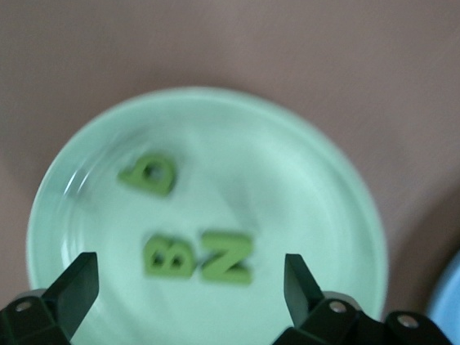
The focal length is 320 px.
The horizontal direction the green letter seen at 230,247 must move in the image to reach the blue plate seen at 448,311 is right.
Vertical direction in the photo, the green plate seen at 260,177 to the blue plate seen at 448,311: down.
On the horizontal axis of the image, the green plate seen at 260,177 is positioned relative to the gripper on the right.
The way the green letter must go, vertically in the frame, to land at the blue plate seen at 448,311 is down.
